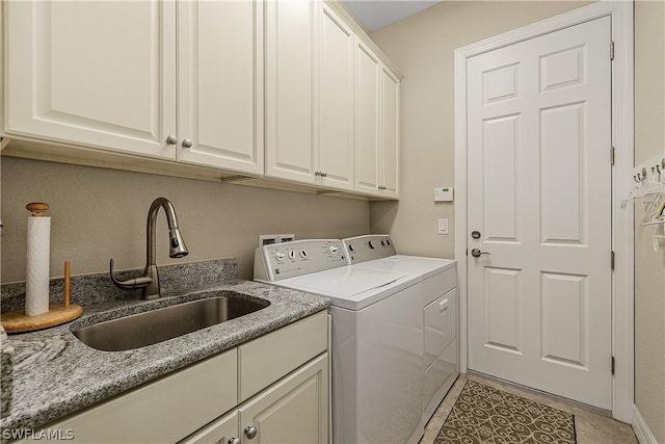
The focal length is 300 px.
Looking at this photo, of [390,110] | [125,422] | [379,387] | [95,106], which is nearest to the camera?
[125,422]

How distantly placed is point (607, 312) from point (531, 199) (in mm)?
809

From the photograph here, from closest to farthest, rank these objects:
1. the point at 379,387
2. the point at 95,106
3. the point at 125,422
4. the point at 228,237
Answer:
the point at 125,422 → the point at 95,106 → the point at 379,387 → the point at 228,237

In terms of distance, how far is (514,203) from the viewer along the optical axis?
211 cm

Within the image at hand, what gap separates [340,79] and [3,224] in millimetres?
1643

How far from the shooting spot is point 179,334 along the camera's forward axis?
1208 mm

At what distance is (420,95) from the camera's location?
2490 millimetres

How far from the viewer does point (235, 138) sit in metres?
1.22

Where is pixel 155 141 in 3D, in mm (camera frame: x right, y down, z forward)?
(-589, -266, 986)

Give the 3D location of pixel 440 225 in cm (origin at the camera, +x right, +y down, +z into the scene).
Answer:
(87, 3, 240)

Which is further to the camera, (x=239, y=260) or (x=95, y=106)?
(x=239, y=260)

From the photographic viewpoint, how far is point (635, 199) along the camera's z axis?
65.1 inches

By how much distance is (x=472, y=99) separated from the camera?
2266 mm

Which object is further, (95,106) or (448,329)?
(448,329)

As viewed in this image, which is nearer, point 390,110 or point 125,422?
point 125,422

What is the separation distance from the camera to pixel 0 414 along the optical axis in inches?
18.3

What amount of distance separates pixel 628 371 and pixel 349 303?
6.08 feet

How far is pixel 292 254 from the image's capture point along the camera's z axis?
162 cm

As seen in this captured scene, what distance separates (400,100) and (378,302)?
1974 mm

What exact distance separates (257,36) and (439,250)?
76.0 inches

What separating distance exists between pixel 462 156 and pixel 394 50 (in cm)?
117

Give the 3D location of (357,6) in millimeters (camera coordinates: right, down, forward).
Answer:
(208, -1757, 2424)

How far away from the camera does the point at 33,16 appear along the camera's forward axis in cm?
74
